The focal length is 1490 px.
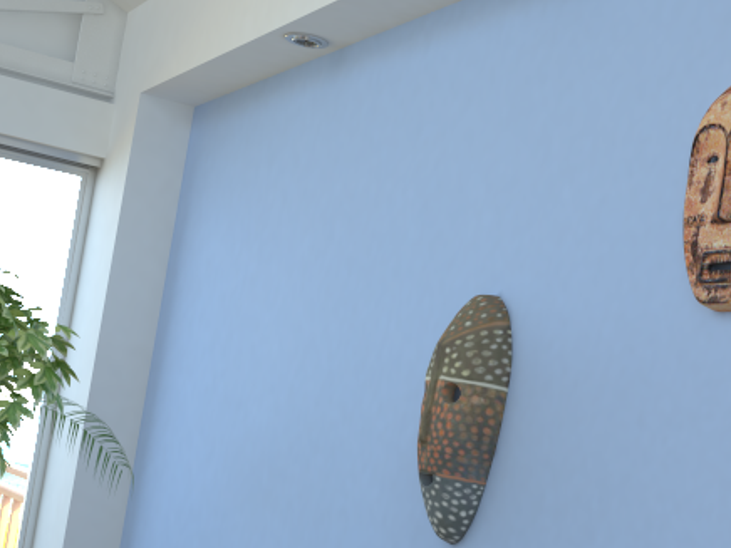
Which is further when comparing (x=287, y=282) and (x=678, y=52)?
(x=287, y=282)

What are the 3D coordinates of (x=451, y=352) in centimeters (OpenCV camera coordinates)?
(18, 17, 311)

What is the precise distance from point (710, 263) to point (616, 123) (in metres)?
0.49

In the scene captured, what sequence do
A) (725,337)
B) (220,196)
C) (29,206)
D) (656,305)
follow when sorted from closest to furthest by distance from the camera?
(725,337) < (656,305) < (220,196) < (29,206)

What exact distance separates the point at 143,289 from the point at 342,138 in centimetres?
139

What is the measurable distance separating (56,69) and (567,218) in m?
2.95

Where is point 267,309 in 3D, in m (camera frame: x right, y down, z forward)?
(-0.28, 0.10, 4.33)

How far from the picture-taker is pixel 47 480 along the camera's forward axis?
211 inches

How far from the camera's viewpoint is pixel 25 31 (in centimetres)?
546

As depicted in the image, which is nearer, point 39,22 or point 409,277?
point 409,277

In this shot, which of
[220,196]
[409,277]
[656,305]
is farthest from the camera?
[220,196]

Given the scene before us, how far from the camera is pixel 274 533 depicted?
13.0ft

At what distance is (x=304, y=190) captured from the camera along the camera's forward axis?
4.25 m

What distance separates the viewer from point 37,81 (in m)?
5.47

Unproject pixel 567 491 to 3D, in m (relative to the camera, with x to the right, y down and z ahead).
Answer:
(0.38, 0.41, 2.80)

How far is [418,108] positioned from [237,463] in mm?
1238

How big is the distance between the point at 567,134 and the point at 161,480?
2.31 metres

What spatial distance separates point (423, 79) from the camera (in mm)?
3709

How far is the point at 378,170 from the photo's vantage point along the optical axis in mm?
3841

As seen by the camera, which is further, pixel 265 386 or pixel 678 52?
pixel 265 386

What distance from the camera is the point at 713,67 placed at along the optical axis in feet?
8.77

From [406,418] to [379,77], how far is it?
989mm

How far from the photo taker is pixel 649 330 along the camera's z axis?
2675 millimetres
